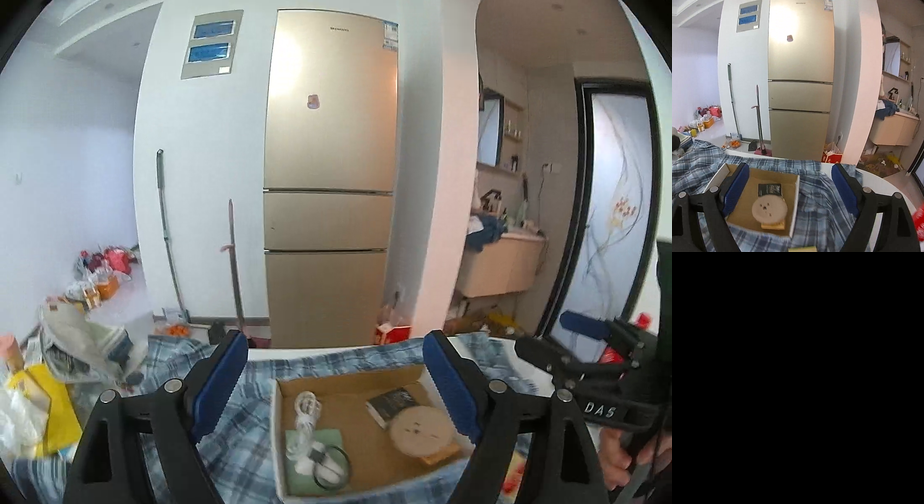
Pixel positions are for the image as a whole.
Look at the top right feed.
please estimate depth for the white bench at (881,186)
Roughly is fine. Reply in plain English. Somewhere near 33 centimeters.
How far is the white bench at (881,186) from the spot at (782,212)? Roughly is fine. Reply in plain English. Close to 35 centimeters.
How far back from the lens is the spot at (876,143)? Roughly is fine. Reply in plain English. Somewhere near 119 centimeters.
